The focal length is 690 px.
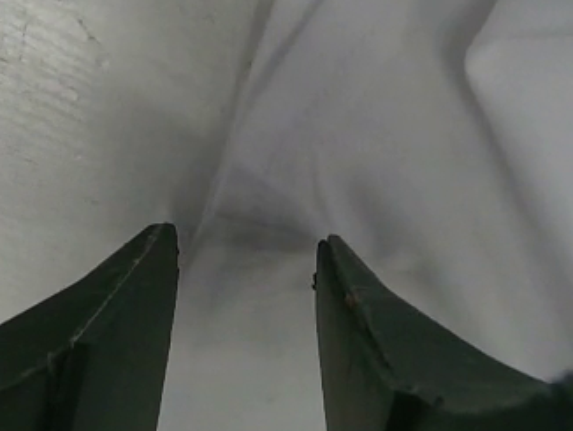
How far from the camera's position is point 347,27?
13.8 centimetres

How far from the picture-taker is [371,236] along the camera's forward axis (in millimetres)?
161

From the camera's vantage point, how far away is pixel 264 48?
138 millimetres

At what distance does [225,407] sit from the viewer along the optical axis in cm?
18.1

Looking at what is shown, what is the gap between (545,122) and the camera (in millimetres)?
142

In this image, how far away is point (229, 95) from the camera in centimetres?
14.3

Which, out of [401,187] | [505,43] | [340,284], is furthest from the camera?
[401,187]

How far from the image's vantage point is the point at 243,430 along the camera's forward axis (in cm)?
18.5

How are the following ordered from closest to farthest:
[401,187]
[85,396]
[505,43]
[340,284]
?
1. [85,396]
2. [340,284]
3. [505,43]
4. [401,187]

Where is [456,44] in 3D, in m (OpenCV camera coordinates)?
(0.035, -0.035, 0.142)

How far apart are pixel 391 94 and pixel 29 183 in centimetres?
8.0

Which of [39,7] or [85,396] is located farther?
[39,7]

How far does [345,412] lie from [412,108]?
76 millimetres

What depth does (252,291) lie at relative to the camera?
165 mm

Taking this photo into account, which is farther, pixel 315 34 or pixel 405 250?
pixel 405 250

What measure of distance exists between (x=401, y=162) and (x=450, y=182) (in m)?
0.013

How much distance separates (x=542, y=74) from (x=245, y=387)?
4.06 inches

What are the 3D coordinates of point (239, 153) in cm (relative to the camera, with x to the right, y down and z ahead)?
(-1.0, -1.3, 14.9)

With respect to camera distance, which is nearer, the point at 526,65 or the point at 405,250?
the point at 526,65

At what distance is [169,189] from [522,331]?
9.6 cm

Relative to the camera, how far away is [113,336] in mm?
95

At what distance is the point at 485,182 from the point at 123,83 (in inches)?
3.25

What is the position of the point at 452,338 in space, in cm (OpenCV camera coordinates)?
(2.1, 1.6, 9.0)
